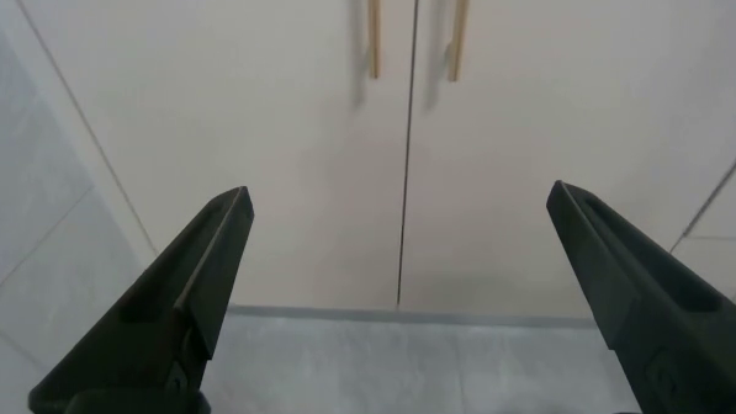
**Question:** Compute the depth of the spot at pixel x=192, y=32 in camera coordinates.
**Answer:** 40.0 centimetres

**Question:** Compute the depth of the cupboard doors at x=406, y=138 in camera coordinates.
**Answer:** 46.9 centimetres

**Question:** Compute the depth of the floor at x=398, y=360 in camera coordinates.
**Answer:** 74.9 centimetres

